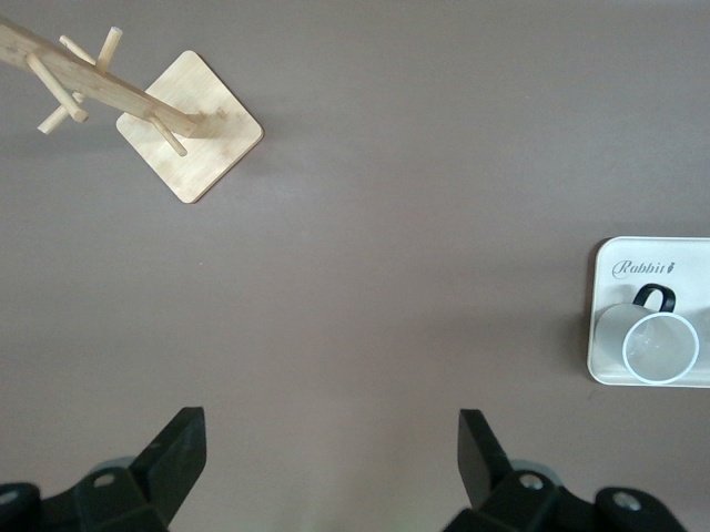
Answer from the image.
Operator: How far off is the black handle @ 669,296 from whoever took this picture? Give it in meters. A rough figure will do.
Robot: 0.55 meters.
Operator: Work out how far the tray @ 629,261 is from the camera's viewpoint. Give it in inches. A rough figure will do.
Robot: 24 inches.
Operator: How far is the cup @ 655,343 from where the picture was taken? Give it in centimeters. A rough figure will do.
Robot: 61 centimeters.
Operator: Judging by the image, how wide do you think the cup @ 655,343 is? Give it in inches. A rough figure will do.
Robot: 4 inches.
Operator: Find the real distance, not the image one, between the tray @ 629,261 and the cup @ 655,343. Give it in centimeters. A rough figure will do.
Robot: 12 centimeters.
